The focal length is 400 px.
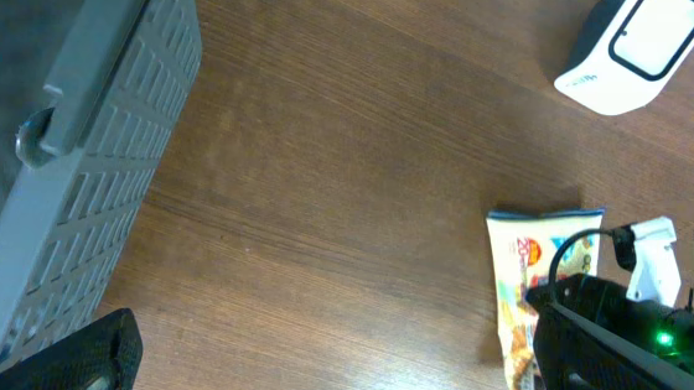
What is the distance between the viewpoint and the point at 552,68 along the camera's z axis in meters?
0.470

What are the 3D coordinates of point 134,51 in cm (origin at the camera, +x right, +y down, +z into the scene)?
(-10.3, -7.0, 19.1)

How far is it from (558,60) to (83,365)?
1.743 feet

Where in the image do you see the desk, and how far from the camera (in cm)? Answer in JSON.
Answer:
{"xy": [352, 173], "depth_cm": 43.6}

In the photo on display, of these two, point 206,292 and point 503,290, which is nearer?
point 206,292

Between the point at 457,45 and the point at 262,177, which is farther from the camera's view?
the point at 457,45

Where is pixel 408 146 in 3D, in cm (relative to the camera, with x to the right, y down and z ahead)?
(6.7, -5.4, 44.5)

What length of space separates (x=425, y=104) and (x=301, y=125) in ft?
0.458

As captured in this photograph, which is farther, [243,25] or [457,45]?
[457,45]

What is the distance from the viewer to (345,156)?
43.4cm

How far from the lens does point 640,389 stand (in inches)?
2.48

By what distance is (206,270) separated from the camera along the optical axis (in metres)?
0.414

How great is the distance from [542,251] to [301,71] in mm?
335

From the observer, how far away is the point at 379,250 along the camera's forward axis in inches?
17.45

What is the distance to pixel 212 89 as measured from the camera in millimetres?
410

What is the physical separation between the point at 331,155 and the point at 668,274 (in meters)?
0.333

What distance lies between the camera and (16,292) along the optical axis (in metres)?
0.164

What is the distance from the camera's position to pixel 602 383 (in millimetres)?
70
